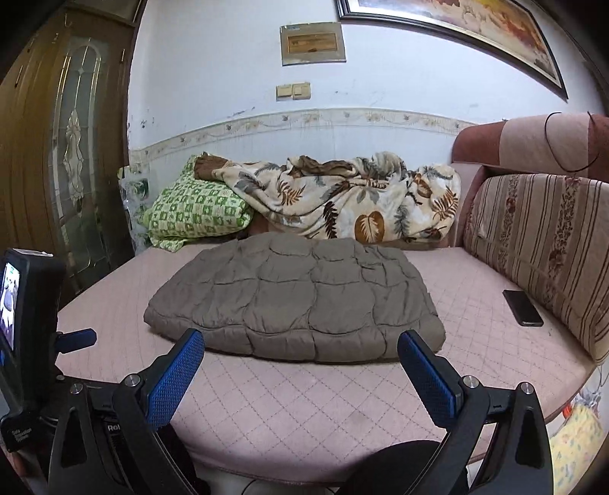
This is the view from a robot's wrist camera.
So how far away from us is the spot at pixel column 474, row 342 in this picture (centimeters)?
31.8
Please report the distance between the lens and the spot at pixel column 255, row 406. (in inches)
10.5
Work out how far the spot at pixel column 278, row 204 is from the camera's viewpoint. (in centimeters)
83.2
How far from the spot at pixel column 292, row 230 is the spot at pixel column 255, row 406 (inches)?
25.5
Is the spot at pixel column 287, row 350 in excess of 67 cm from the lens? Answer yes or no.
No
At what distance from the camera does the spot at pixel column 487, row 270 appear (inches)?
22.9
